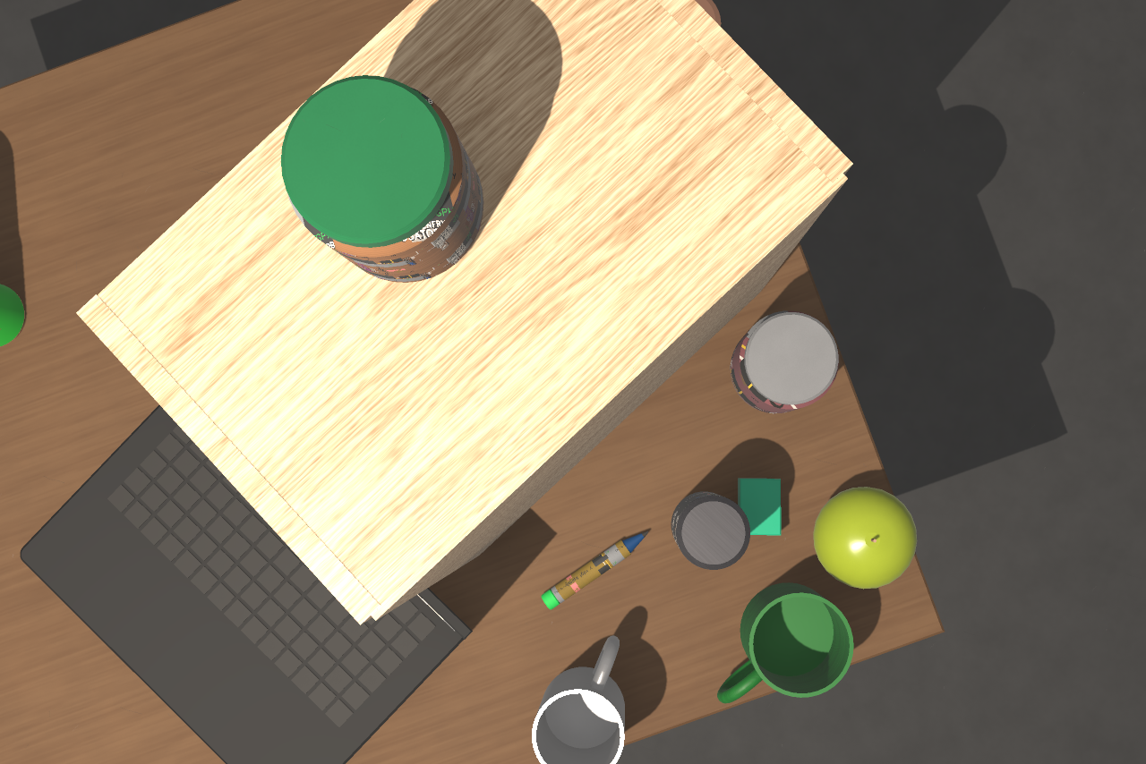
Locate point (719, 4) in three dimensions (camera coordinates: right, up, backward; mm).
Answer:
(195, 504, -1937)

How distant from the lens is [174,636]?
45.96 inches

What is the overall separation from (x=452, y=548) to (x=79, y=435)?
605 mm

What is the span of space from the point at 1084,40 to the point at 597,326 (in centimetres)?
144.7

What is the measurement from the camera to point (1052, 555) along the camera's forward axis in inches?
74.05

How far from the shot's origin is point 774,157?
0.701m

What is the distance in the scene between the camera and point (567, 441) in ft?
2.288

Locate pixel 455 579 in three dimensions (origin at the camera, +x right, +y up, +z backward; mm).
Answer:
(-95, -159, -1173)

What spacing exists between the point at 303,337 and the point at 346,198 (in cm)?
13.1

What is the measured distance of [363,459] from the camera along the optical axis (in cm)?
70.1

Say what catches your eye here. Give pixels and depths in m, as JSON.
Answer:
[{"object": "mug", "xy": [582, 716], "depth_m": 1.159}, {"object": "block", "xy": [761, 505], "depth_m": 1.138}]

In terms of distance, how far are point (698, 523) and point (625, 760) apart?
0.940 m

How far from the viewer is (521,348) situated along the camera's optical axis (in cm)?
70.0

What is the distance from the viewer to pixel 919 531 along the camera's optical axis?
1.889m

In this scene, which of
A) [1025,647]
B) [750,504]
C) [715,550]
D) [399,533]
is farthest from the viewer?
[1025,647]

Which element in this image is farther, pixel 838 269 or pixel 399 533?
pixel 838 269

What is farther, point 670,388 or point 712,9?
point 670,388

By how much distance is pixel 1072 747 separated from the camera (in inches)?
73.50
